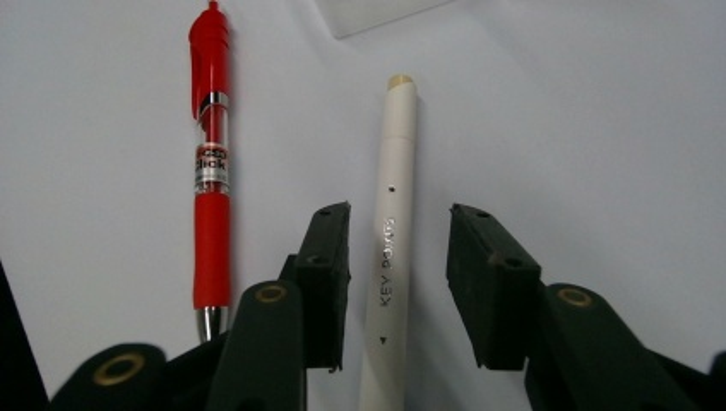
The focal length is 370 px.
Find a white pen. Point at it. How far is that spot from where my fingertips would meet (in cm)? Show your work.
Where the fingertips would meet: at (391, 227), depth ≈ 11.2 cm
White pen: at (386, 309), depth ≈ 11.1 cm
Ahead = object depth - fingertip depth = 11.1 - 11.2 = -0.1 cm
Right of the fingertips ≈ -0.2 cm
Down from the fingertips ≈ 2.4 cm
Distance = sqrt(ahead^2 + right^2 + down^2) = sqrt((-0.1)^2 + (-0.2)^2 + 2.4^2) = 2.4 cm
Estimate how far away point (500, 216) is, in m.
0.131
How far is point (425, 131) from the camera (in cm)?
14.4
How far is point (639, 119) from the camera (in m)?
0.143
